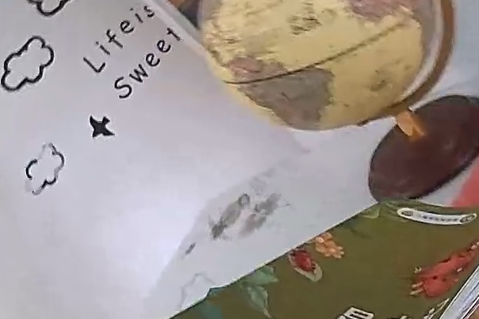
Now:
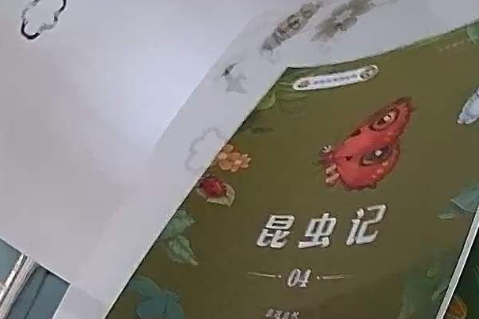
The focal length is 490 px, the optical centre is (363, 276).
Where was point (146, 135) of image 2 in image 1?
[141, 282]
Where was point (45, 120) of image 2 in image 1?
[52, 268]
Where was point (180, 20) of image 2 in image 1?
[165, 176]
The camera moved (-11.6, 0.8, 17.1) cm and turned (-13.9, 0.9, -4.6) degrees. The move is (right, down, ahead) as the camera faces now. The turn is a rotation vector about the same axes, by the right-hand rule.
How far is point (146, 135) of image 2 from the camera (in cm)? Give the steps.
In image 1: (141, 282)
Lens distortion: too large to triangulate
Estimated depth ≈ 133.7 cm
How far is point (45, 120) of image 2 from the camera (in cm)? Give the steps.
In image 1: (52, 268)
Lens distortion: too large to triangulate
Estimated depth ≈ 111.1 cm
